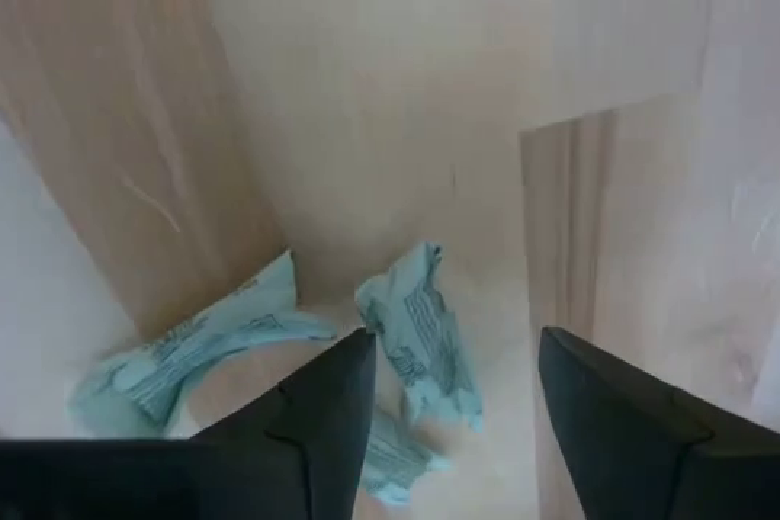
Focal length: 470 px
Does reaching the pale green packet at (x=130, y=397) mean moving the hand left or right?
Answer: left
